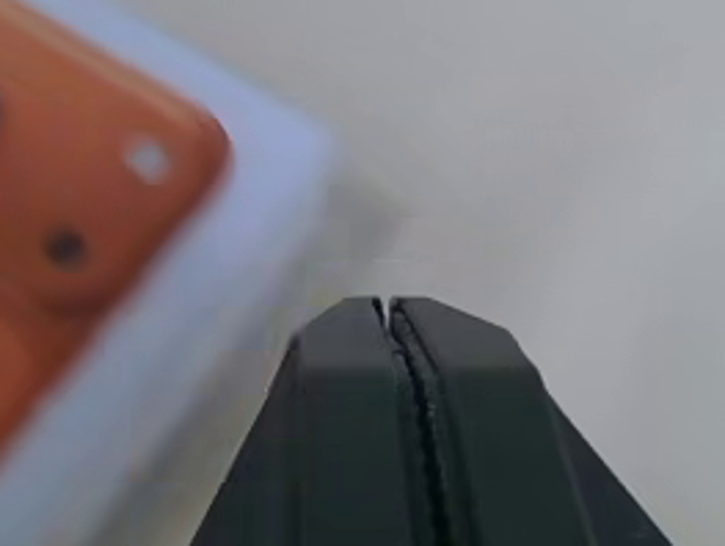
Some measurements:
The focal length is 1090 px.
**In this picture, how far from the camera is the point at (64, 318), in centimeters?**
That's 15.3 cm.

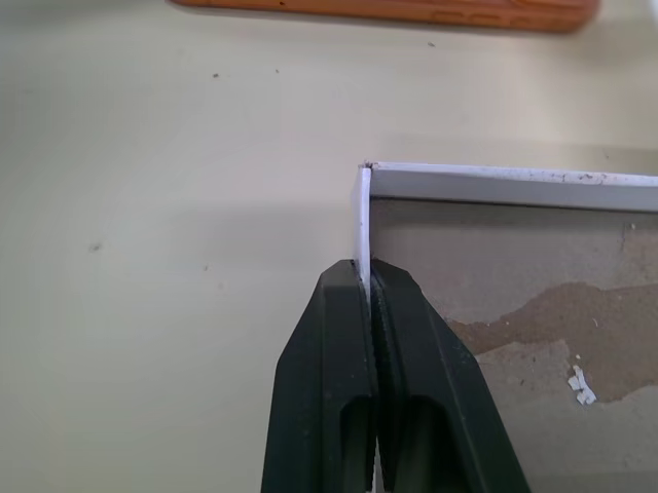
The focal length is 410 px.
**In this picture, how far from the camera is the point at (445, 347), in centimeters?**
That's 6.6 cm.

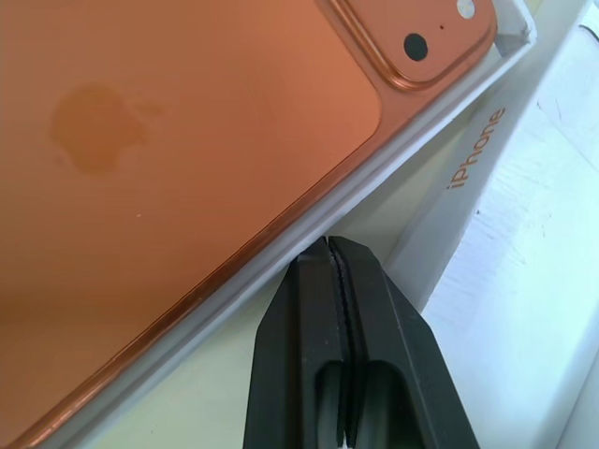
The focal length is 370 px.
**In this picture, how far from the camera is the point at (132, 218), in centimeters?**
That's 7.8 cm.

